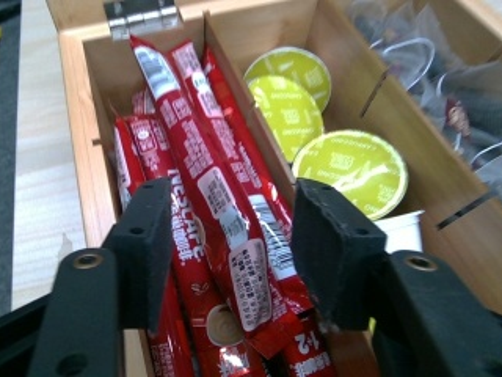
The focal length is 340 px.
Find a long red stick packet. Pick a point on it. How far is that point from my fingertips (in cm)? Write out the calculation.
Where the fingertips would meet: pixel (234, 211), depth: about 11.4 cm
Long red stick packet: pixel (236, 255), depth: about 10.8 cm
Ahead = object depth - fingertip depth = 10.8 - 11.4 = -0.6 cm
Right of the fingertips: about 0.0 cm
Down from the fingertips: about 1.4 cm
Total distance = sqrt(ahead^2 + right^2 + down^2) = sqrt((-0.6)^2 + 0.0^2 + 1.4^2) = 1.5 cm
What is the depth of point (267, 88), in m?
0.19
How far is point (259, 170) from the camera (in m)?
0.14
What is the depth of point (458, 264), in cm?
14.9
